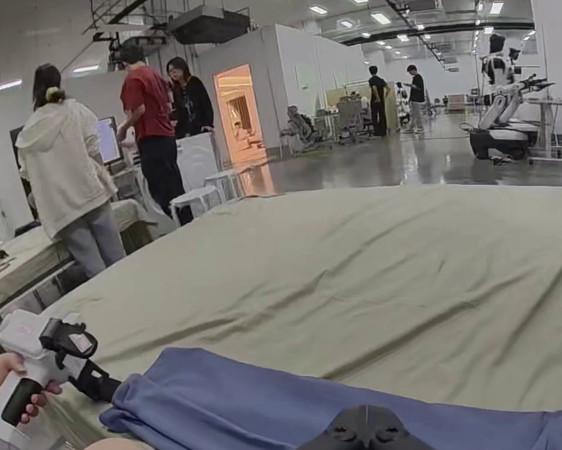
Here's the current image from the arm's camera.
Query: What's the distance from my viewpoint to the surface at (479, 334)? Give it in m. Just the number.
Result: 0.366
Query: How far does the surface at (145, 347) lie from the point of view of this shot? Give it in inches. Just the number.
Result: 21.8
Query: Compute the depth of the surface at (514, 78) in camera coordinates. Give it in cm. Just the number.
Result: 336.3
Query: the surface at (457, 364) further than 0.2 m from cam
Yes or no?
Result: yes
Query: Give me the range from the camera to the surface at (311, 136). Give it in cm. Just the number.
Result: 703.7
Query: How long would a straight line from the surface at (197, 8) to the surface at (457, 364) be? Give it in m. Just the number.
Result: 7.545
